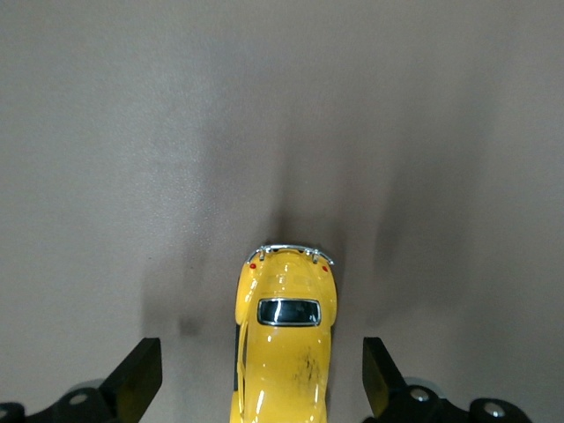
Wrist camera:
**Question:** Calculate the distance from the point at <189, 263> to the yellow beetle car at <285, 339>.
**Answer:** Looks like 6.3 centimetres.

**Question:** Work out which of the point at <420, 14> and the yellow beetle car at <285, 339> is closer to the camera.
**Answer:** The yellow beetle car at <285, 339> is the nearer one.

**Question:** Please tell me the depth of the point at <52, 51> as seen from the camera.
**Answer:** Depth: 14.5 centimetres.

**Question:** Which one is farther, camera-wise: the point at <22, 163> or the point at <376, 377>?
**Answer:** The point at <22, 163>, I'd say.

**Question:** What's the distance from my viewpoint to the point at <484, 90>?
**Answer:** Somewhere near 15.9 centimetres.

**Question:** How much distance separates the camera from the point at <446, 292>?
**Answer:** It's 17.2 centimetres away.

**Question:** What's the distance from my viewpoint to the point at <189, 263>?
**Answer:** That's 16.2 centimetres.

